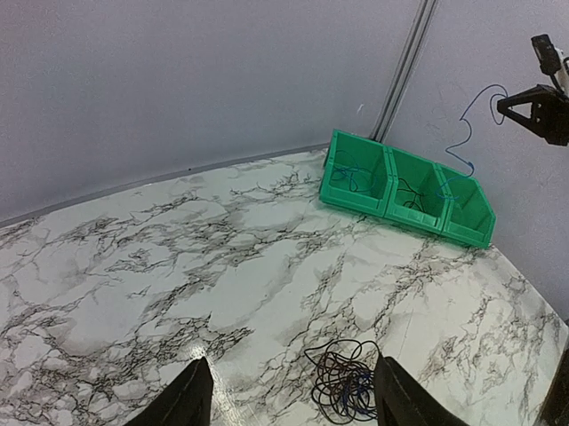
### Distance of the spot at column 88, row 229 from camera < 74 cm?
yes

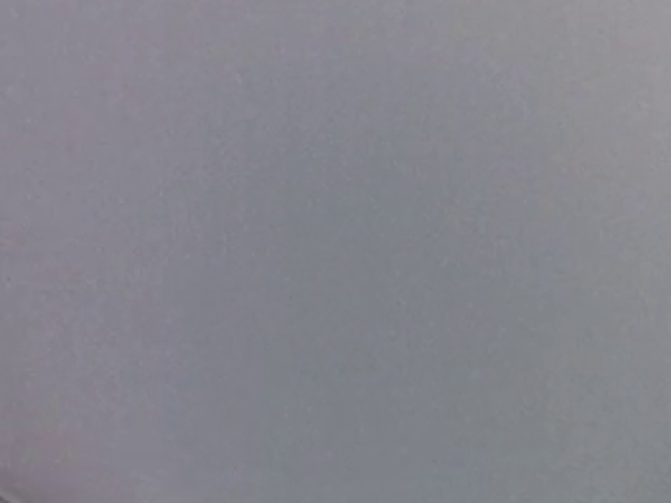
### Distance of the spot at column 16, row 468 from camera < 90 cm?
yes

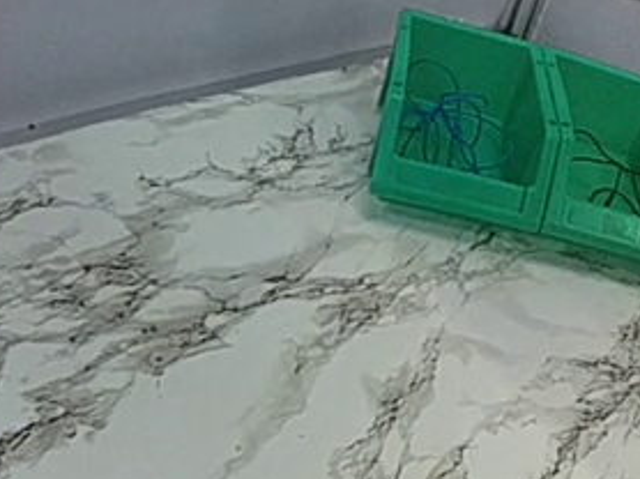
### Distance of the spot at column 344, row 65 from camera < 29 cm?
no

